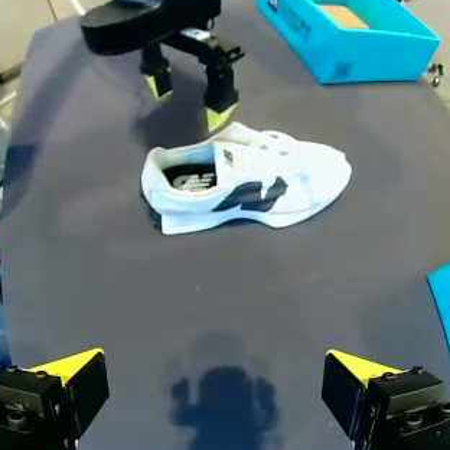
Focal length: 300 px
Were the insole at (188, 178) swapped with the shoe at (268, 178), would the insole move toward the left side of the frame?
Options: yes | no
no

If you listed the objects in the order a Hebrew reader scans a line, which comes last, the shoe or the insole?
Options: the insole | the shoe
the insole

